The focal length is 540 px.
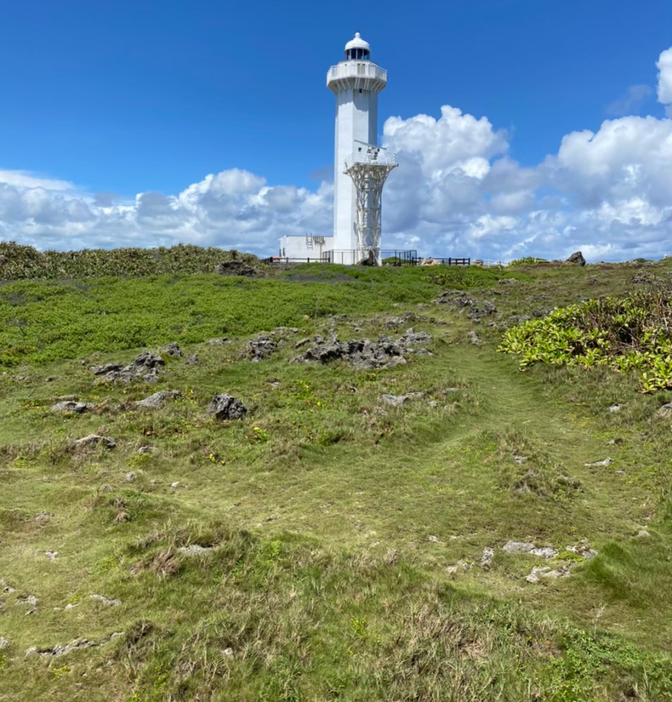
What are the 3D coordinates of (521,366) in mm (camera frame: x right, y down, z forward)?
(6380, 530, 18484)

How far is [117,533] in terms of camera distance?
7.88 m

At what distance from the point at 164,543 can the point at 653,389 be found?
12.6 m

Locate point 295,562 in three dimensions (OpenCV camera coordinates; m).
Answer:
(-0.53, 2.79, 7.10)

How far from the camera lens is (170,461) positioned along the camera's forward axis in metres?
11.5

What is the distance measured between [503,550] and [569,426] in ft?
22.0

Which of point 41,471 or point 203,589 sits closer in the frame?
point 203,589

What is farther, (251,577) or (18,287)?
(18,287)

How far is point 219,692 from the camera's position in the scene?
497 cm

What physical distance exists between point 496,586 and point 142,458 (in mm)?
7662

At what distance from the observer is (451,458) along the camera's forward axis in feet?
37.1

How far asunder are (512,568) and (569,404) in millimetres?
8547

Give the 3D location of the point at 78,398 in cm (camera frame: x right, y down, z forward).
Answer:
(-757, 140, 1580)

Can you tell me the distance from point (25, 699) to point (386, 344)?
16.4 meters

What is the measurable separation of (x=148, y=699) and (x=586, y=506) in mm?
7309

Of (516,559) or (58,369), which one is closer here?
(516,559)

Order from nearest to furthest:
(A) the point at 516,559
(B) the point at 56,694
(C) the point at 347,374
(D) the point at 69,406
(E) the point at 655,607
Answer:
(B) the point at 56,694, (E) the point at 655,607, (A) the point at 516,559, (D) the point at 69,406, (C) the point at 347,374

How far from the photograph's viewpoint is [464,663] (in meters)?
5.33

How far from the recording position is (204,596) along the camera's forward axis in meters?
6.40

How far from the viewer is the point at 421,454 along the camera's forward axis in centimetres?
1174

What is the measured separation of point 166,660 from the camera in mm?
5309

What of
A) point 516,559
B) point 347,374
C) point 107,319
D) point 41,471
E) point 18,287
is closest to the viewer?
point 516,559

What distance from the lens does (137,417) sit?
13844 mm
